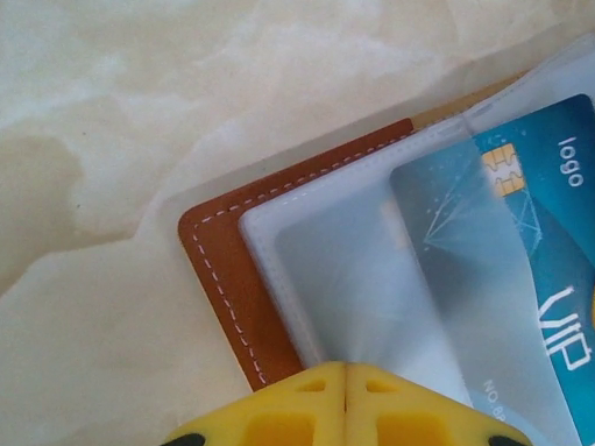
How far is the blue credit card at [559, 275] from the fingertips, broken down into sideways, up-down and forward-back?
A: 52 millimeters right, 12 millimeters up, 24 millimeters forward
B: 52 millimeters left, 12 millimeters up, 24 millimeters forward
A: 52 millimeters right, 12 millimeters up, 24 millimeters forward
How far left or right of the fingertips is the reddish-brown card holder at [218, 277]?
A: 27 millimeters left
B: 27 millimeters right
A: 27 millimeters left
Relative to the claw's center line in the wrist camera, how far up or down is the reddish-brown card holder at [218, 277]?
18 millimeters up.
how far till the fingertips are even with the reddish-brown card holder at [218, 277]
13 millimeters.
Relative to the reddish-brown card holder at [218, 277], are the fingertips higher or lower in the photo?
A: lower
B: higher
A: lower
